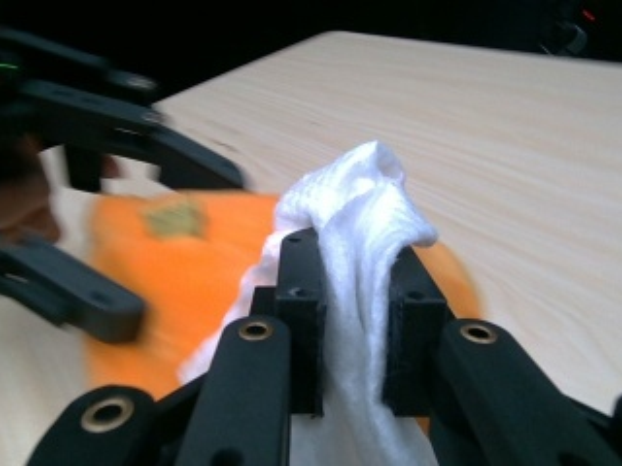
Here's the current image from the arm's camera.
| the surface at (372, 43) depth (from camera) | 23.4 inches |
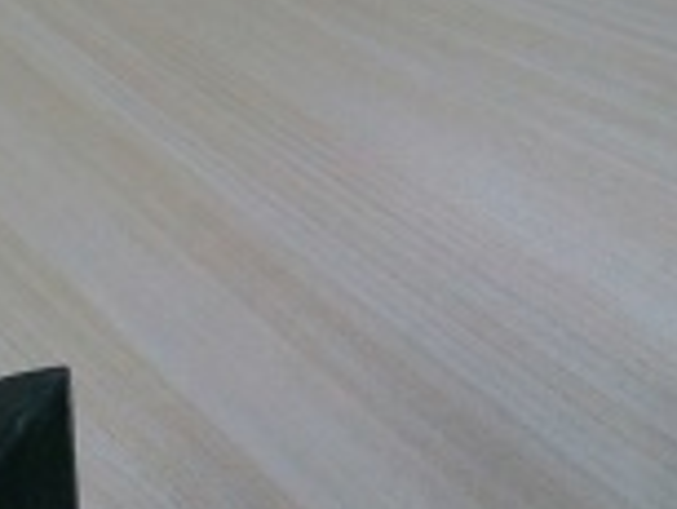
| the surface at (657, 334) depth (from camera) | 5.8 inches |
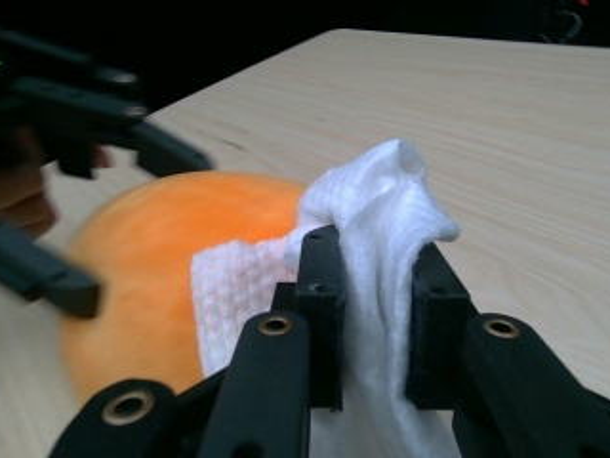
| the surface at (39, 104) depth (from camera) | 6.6 inches |
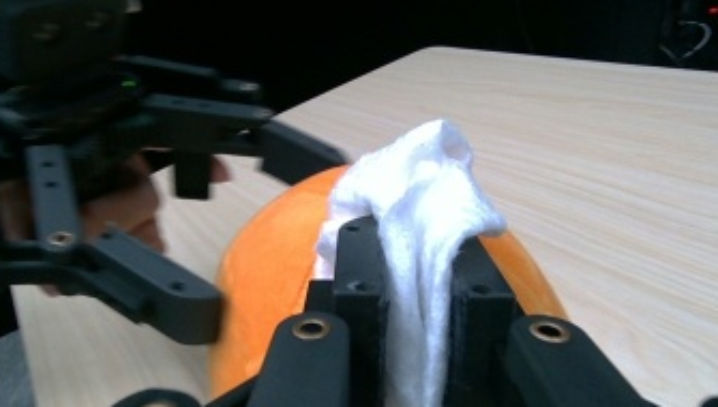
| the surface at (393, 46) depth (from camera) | 46.2 inches |
